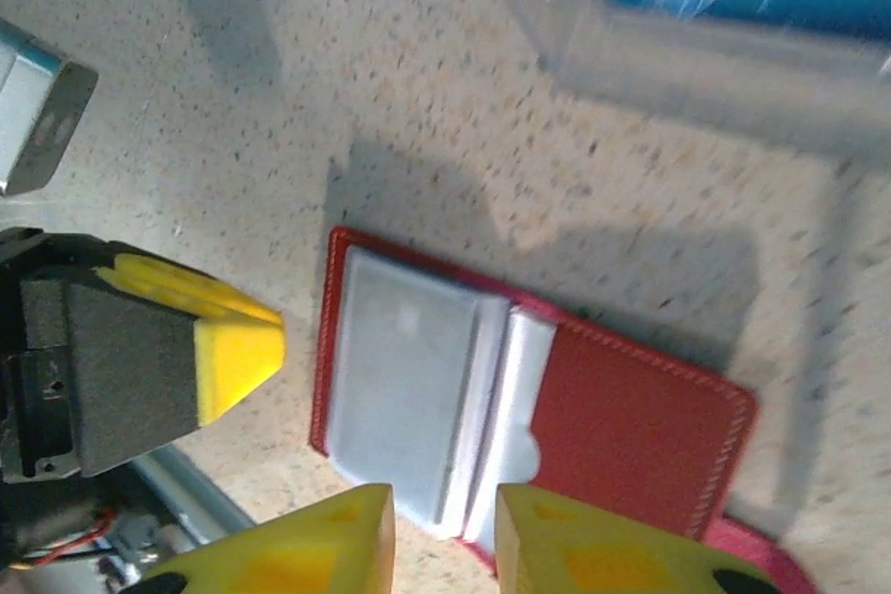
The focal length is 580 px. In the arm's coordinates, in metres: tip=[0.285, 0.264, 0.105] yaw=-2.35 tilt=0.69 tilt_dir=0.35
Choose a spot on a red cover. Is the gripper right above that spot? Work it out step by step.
Red cover: at (641, 431)
Going straight down, the gripper lands at: (628, 375)
Offset right in the image: about 0.004 m
Offset up in the image: about -0.016 m
Image right, in the arm's axes = (cos(yaw), sin(yaw)) = (cos(-2.35), sin(-2.35)) = (-0.703, -0.711)
Image up, in the arm's axes = (-sin(yaw), cos(yaw)) = (0.711, -0.703)
Move = offset right * image right + offset up * image up = 0.004 * (-0.703, -0.711) + (-0.016) * (0.711, -0.703) = (-0.014, 0.008) m
New position = tip + move = (0.285, 0.264) + (-0.014, 0.008) = (0.271, 0.272) m
Distance to move = sqrt((-0.014)^2 + 0.008^2) = 0.016 m
Lined up (within 0.02 m)? 0.016 < 0.02, so yes
